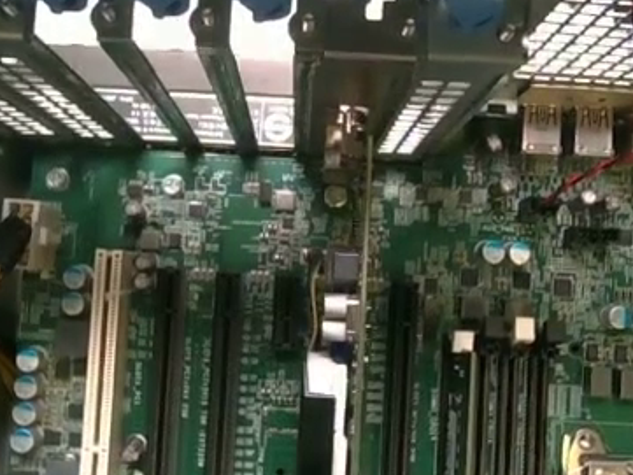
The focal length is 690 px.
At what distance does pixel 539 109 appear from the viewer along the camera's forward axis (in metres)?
0.237

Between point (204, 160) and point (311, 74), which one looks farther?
point (204, 160)

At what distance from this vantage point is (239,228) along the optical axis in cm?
24.8

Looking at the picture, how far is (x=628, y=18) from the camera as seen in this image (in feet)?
0.549

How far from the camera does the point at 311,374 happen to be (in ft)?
0.581

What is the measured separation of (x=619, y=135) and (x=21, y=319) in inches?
8.65

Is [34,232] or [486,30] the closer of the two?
[486,30]

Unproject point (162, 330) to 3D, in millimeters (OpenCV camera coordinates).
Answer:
(-55, 33, 241)

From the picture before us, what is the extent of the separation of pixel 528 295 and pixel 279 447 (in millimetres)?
104

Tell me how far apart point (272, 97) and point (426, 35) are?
112 mm

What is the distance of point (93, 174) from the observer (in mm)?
248

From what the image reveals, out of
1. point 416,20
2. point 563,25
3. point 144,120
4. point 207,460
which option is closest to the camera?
point 416,20

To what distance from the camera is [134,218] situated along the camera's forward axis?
242 mm

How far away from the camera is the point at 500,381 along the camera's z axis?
9.61 inches

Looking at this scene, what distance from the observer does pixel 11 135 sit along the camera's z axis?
234 millimetres

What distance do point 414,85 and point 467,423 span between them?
13.4 cm

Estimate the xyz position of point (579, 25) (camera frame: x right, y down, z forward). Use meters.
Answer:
(0.065, -0.052, 0.173)

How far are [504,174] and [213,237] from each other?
107 millimetres

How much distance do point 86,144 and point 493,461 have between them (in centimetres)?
18.3

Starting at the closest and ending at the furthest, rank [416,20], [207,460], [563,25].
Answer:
1. [416,20]
2. [563,25]
3. [207,460]

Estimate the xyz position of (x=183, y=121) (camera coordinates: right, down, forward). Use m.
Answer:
(-0.042, -0.036, 0.214)

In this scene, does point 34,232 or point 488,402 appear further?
point 488,402

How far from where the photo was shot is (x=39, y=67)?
0.522ft
